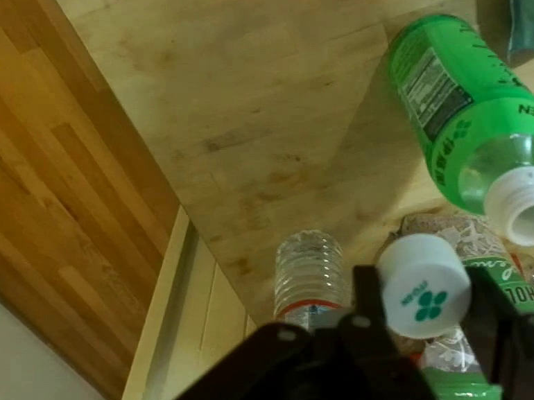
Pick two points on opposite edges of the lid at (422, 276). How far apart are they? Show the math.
True span ≈ 3.4 cm
Edge pixels: (415, 234), (434, 337)
Apparent span = √((434 − 415)² + (337 − 234)²) = 105 px
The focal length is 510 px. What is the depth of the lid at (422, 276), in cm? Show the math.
Depth = focal length × true span / apparent span = 510 × 3.4 / 105 = 16.5 cm
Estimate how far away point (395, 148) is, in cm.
42.1
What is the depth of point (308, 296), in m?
0.39
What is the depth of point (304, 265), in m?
0.43
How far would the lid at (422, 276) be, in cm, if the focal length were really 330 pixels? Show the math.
Depth = focal length × true span / apparent span = 330 × 3.4 / 105 = 10.7 cm
